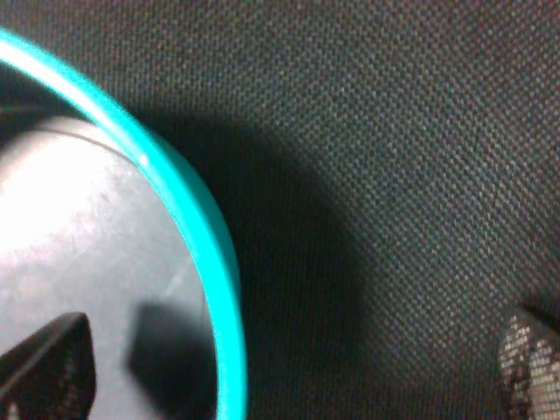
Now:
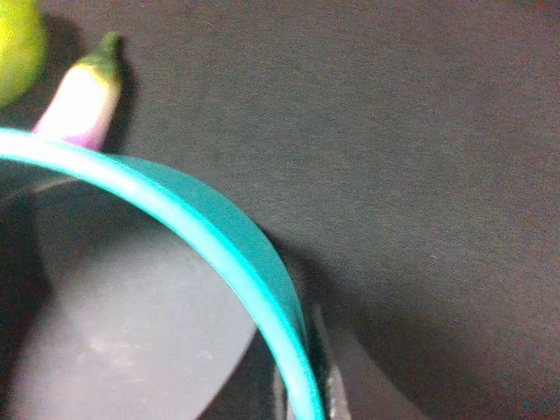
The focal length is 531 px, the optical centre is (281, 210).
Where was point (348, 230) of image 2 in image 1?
out of view
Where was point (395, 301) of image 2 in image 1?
out of view
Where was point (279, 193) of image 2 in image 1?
out of view
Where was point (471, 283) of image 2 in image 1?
out of view
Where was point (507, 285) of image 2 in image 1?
out of view
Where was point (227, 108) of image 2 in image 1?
out of view
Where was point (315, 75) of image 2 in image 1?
out of view
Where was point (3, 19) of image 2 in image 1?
out of view
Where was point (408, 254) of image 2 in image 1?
out of view
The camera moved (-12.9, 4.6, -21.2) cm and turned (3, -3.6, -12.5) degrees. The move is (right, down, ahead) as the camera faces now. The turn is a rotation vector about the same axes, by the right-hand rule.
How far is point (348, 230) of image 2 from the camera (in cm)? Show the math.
Same point in image 1: out of view, so can't triangulate
Depth by eye: about 35.7 cm
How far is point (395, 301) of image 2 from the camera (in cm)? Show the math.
Same point in image 1: out of view, so can't triangulate
Depth by eye: about 35.8 cm
